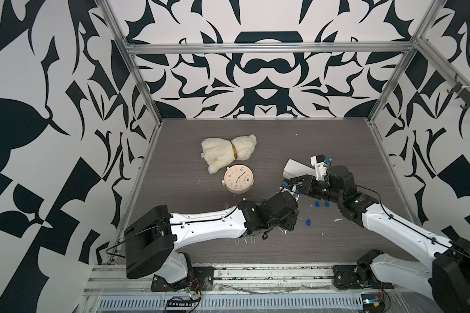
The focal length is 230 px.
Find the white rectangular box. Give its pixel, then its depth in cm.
(292, 169), 98.8 cm
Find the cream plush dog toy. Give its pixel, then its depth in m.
(217, 153), 0.964 m
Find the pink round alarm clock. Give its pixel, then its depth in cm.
(238, 178), 96.9 cm
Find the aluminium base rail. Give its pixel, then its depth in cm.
(305, 281), 75.6 cm
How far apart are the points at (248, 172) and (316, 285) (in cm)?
48.1
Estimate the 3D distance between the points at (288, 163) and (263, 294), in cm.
49.3
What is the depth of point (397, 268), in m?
0.570
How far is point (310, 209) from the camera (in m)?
0.919
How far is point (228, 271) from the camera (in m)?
0.774
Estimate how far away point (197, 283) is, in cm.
74.1
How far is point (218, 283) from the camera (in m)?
0.748
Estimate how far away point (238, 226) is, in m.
0.528
